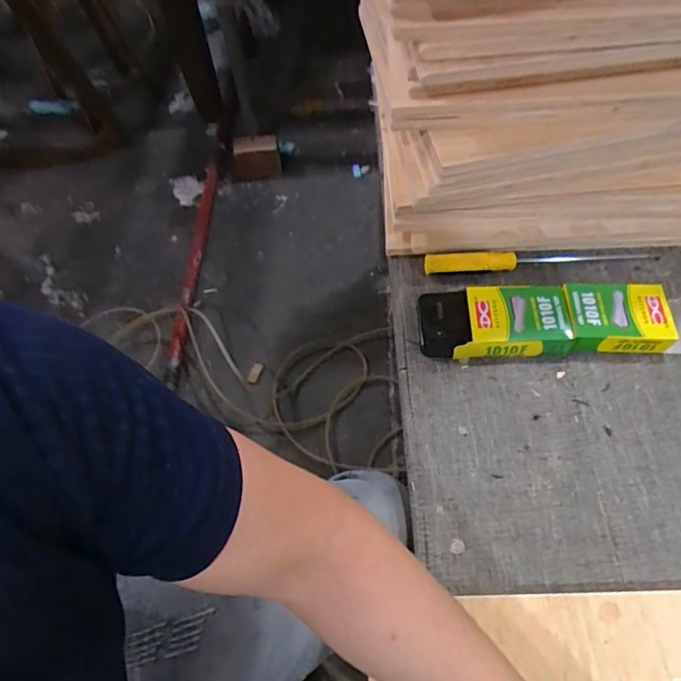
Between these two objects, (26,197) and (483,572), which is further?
(26,197)

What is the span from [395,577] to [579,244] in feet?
1.62

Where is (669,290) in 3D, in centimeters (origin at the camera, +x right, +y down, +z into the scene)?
(39.9, -6.1, 58.8)

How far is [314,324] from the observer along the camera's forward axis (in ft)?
4.13

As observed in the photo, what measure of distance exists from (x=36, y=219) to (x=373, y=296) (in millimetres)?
1079

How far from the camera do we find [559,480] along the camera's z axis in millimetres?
491

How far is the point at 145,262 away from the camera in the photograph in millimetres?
1444

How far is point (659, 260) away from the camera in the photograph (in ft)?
2.02

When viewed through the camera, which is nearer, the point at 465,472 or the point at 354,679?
the point at 465,472

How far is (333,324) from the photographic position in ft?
4.07

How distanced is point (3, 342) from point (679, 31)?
1.857ft

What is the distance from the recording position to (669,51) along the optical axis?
44.8cm

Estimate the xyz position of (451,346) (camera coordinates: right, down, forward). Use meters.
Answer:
(0.127, 0.007, 0.553)

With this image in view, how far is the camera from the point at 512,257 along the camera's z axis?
2.007ft

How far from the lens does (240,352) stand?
115.0 cm

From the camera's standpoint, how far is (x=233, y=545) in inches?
11.20

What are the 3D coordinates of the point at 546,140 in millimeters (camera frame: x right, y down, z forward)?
(215, -209, 508)

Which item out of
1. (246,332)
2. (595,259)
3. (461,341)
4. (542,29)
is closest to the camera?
(542,29)

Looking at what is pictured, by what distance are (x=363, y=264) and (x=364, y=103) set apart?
0.56m

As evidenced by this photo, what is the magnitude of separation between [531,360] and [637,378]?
0.11 metres

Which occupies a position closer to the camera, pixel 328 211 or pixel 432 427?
pixel 432 427

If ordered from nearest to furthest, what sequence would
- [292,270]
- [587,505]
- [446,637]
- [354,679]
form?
[446,637], [587,505], [354,679], [292,270]

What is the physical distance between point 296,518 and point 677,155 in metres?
0.57
